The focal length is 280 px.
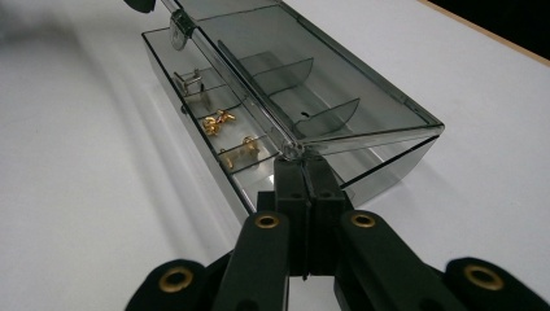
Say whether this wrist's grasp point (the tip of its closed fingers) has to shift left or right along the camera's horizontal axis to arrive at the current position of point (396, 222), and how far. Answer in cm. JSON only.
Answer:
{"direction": "right", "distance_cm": 6.8}

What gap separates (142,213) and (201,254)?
4.6 cm

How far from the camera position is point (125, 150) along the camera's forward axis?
19.6cm

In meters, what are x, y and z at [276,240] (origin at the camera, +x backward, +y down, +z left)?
(-0.062, 0.019, -0.001)

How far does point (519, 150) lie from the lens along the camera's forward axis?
227mm

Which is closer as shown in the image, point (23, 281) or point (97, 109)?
point (23, 281)

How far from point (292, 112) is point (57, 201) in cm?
17.1

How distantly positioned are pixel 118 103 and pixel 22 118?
0.07 meters

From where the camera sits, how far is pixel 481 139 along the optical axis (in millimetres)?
232

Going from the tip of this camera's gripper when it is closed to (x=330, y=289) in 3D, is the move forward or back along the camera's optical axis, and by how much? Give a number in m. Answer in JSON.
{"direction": "forward", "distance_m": 0.037}

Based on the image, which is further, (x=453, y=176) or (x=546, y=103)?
(x=546, y=103)

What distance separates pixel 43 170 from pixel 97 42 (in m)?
0.16

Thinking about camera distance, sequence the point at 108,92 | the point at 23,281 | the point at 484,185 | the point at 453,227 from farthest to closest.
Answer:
the point at 108,92 → the point at 484,185 → the point at 453,227 → the point at 23,281

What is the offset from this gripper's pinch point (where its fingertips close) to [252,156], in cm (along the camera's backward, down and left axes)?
(-8.6, -0.6, 2.4)

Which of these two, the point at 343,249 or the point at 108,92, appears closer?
the point at 343,249

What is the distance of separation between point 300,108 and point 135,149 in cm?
13.0

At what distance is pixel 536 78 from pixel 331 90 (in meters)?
0.24

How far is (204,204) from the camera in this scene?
0.574 feet

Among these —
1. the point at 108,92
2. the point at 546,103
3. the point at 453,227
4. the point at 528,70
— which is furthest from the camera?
the point at 528,70

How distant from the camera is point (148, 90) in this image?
0.781 ft

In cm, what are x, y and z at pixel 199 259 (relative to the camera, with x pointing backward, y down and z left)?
(-15.4, 5.7, 4.1)

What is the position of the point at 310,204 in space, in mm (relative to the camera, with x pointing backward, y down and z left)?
(-75, 13, -10)

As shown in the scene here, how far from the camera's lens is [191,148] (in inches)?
7.94

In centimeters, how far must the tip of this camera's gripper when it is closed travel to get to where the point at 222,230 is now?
7.6

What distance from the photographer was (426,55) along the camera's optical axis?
0.31 meters

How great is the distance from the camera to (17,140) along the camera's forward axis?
19.5cm

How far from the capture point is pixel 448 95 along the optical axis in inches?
10.51
